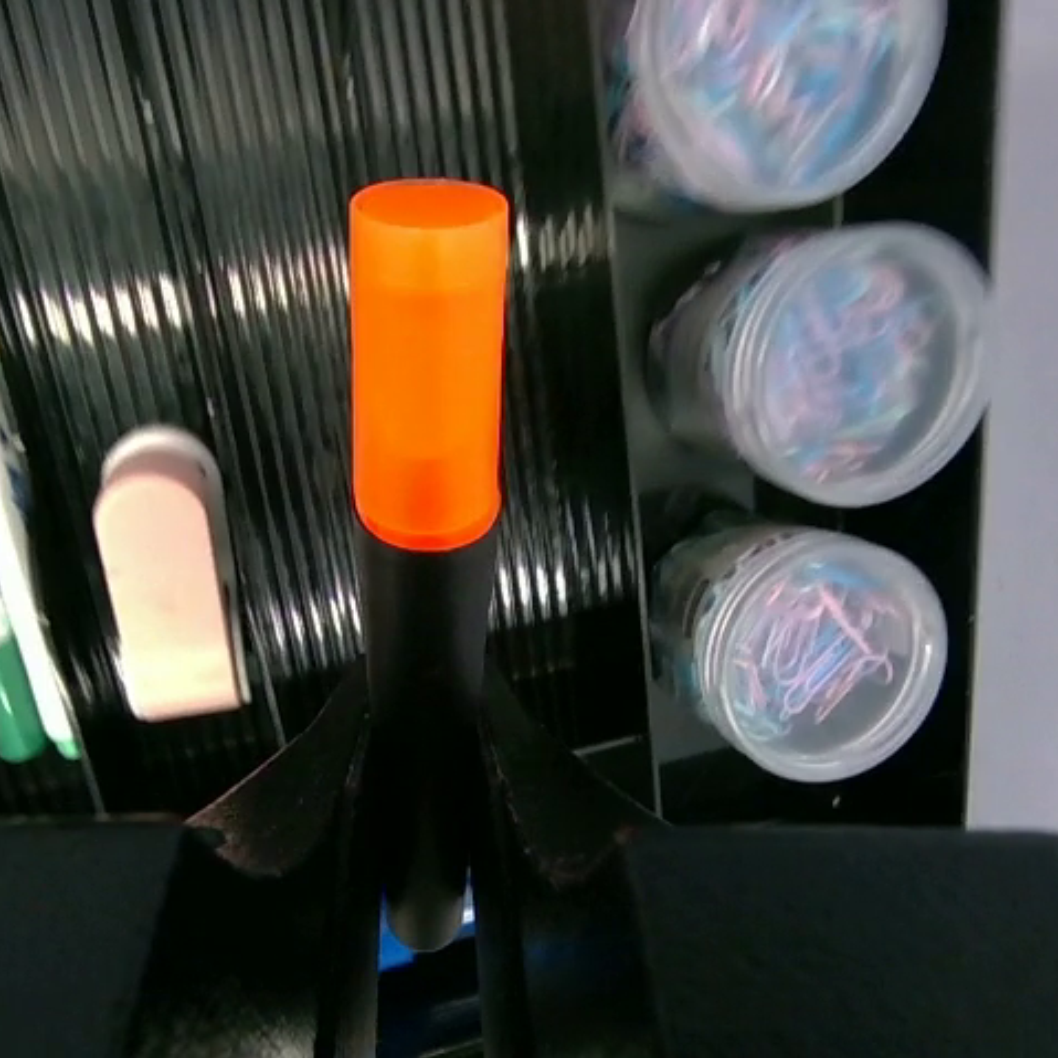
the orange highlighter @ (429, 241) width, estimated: 1.4 cm
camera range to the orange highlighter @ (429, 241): 7.1 cm
